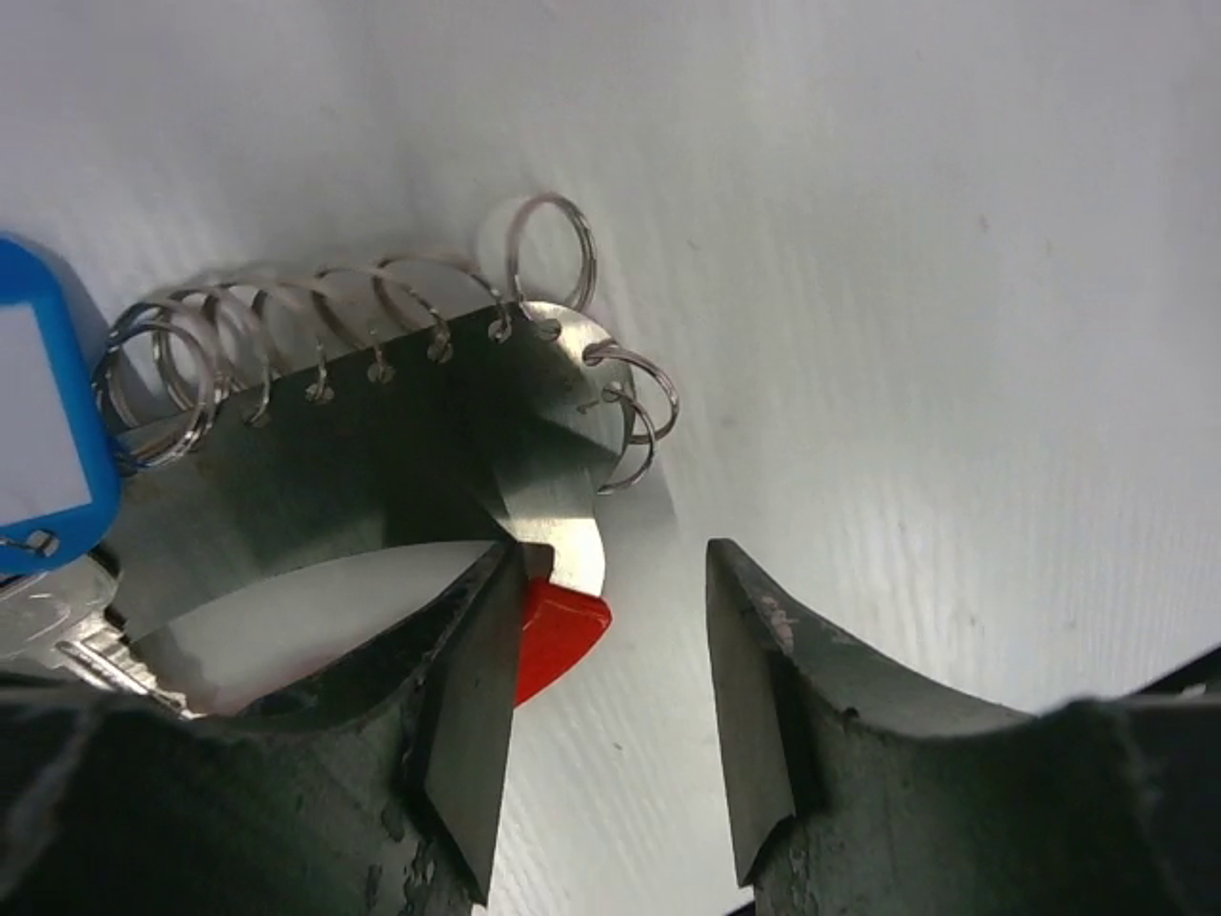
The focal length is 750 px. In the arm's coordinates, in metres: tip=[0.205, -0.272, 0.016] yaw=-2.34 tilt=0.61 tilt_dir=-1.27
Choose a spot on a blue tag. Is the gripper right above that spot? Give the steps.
Blue tag: at (58, 468)
Going straight down, the gripper lands at: (605, 545)
Gap right in the picture ~ -0.087 m
Gap up in the picture ~ 0.031 m
Picture right, in the arm's axes = (cos(yaw), sin(yaw)) = (cos(-2.34), sin(-2.34)) = (-0.696, -0.718)
Picture up, in the arm's axes = (-sin(yaw), cos(yaw)) = (0.718, -0.696)
Move = gap right * picture right + gap up * picture up = -0.087 * (-0.696, -0.718) + 0.031 * (0.718, -0.696) = (0.083, 0.041) m
New position = tip + move = (0.205, -0.272) + (0.083, 0.041) = (0.288, -0.231) m
Distance to move = sqrt(0.083**2 + 0.041**2) = 0.093 m
Lined up (within 0.02 m)? 0.093 >= 0.02, so no
